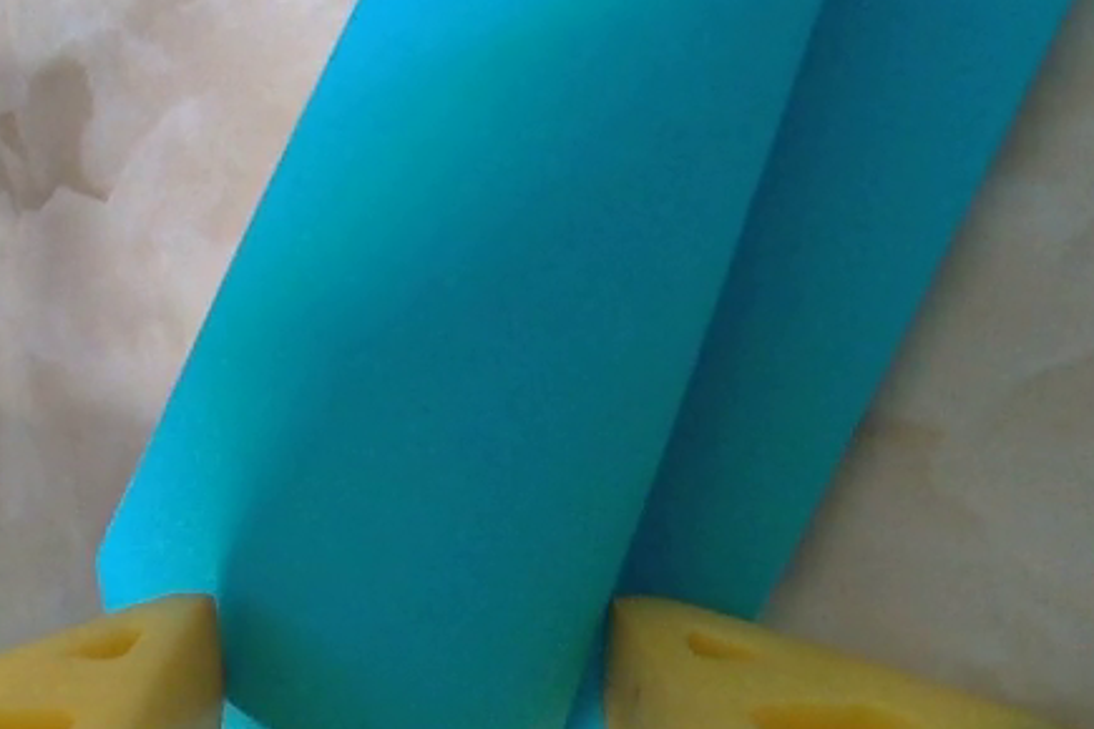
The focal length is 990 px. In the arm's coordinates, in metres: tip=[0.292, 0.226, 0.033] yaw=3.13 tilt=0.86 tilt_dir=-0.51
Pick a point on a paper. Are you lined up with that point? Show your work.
Paper: pixel (398, 463)
Going straight down, the gripper lands at: (414, 645)
Offset right in the picture ≈ 0.002 m
Offset up in the picture ≈ 0.019 m
Picture right, in the arm's axes = (cos(yaw), sin(yaw)) = (cos(3.13), sin(3.13)) = (-1.000, 0.012)
Picture up, in the arm's axes = (-sin(yaw), cos(yaw)) = (-0.012, -1.000)
Move = offset right · picture right + offset up · picture up = 0.002 · (-1.000, 0.012) + 0.019 · (-0.012, -1.000) = (-0.002, -0.019) m
New position = tip + move = (0.292, 0.226) + (-0.002, -0.019) = (0.290, 0.207) m
Distance to move = √((-0.002)² + (-0.019)²) = 0.019 m
Lined up (within 0.02 m)? 0.019 < 0.02, so yes
